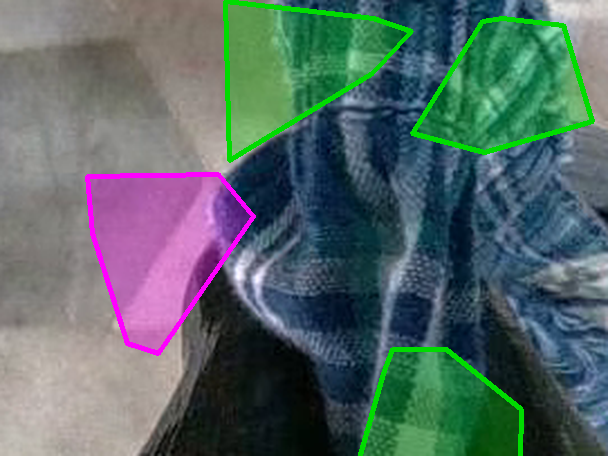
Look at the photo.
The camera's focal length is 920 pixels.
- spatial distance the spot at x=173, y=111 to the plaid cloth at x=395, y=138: 84 centimeters
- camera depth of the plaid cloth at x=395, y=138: 7 centimeters
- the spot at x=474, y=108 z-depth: 7 centimeters
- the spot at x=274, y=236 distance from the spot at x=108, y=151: 86 centimeters
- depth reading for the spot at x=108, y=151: 91 centimeters
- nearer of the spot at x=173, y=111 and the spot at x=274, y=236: The spot at x=274, y=236
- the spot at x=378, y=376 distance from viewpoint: 6 centimeters
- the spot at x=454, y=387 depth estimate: 6 centimeters
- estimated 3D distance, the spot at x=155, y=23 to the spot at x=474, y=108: 89 centimeters
